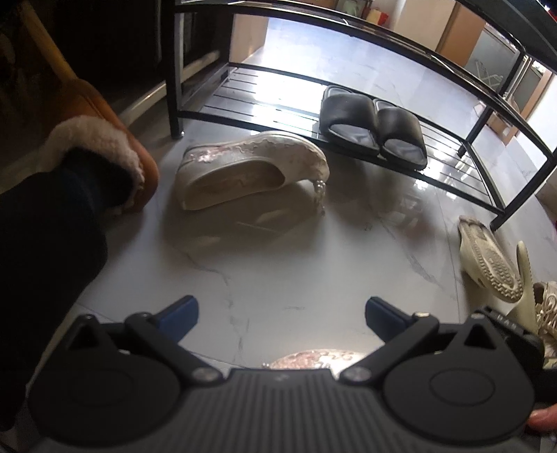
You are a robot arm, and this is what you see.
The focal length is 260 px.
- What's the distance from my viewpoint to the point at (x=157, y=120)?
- 47.6 cm.
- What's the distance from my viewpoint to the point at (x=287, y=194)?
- 41.4 cm.
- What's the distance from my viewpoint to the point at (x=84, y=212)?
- 21.4 cm.
